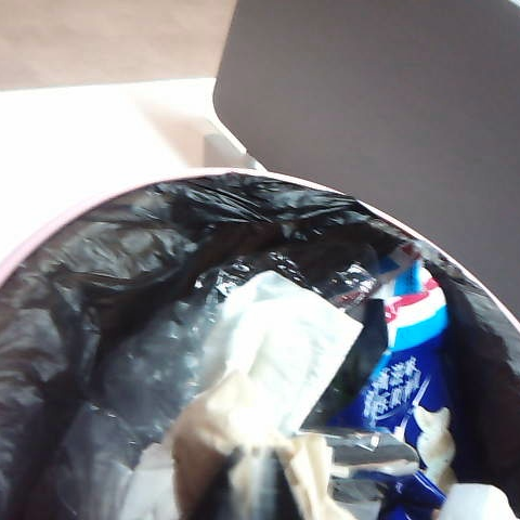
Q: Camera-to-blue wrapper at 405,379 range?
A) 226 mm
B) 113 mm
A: A
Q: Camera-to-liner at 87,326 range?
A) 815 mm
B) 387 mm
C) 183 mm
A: C
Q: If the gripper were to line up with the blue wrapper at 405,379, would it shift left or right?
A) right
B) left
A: A
